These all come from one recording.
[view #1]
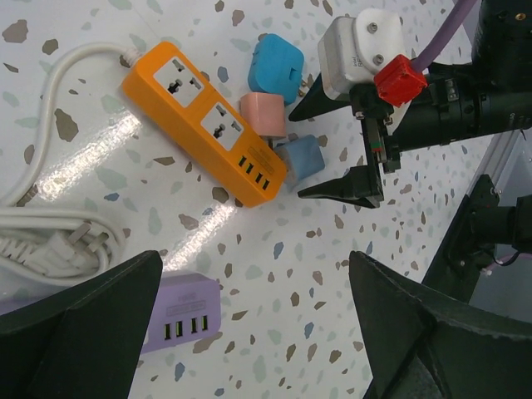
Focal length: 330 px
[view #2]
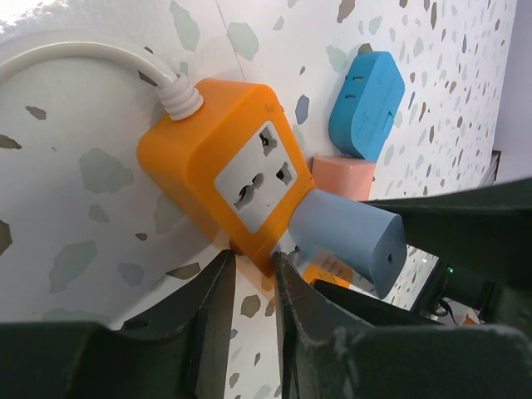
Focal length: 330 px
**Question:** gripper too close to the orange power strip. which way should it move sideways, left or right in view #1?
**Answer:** right

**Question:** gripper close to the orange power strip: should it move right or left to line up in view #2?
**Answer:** left

